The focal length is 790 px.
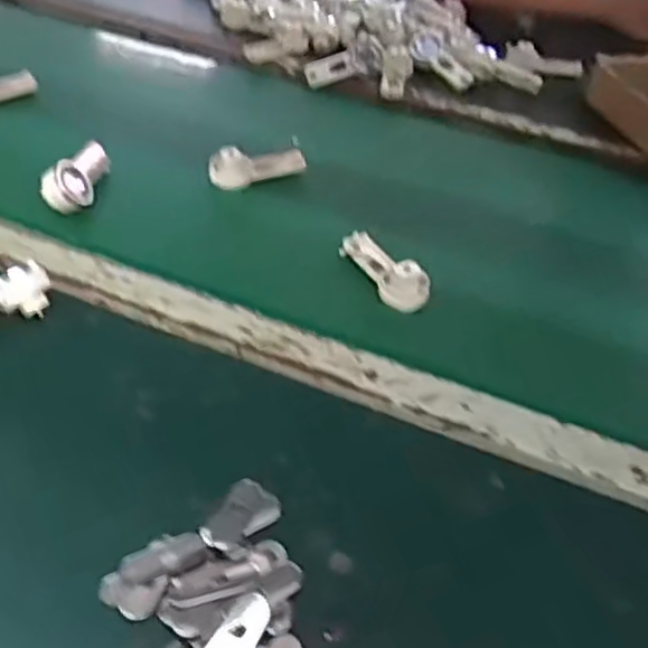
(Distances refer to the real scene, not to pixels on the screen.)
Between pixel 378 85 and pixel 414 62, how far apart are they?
0.240 feet

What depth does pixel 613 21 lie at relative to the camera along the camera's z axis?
1.068 metres

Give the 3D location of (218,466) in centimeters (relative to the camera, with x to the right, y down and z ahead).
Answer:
(-6.9, 9.4, 51.8)

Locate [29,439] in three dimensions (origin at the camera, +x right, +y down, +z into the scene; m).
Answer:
(-0.193, 0.075, 0.511)

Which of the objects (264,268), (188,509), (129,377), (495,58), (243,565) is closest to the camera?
(243,565)

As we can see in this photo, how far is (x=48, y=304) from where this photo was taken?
57.5cm

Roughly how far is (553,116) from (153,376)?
765mm

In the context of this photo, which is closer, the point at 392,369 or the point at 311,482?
the point at 311,482

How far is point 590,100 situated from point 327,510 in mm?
686

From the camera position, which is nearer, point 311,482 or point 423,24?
point 311,482

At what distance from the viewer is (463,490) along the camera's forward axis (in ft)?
1.696

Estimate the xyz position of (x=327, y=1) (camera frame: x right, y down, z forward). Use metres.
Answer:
(0.004, -0.409, 1.000)

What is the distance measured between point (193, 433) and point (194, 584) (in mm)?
117

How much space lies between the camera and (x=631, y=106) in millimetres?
875

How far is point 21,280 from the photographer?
566mm

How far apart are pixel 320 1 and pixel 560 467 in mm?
709

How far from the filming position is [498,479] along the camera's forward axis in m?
0.519

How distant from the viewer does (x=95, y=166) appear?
0.711 meters

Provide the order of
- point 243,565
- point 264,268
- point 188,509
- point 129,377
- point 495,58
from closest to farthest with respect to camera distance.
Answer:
point 243,565 → point 188,509 → point 129,377 → point 264,268 → point 495,58

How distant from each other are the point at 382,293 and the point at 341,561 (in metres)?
0.249

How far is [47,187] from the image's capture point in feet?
2.186

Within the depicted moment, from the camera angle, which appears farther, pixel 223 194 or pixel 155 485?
pixel 223 194

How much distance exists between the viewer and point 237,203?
0.747m
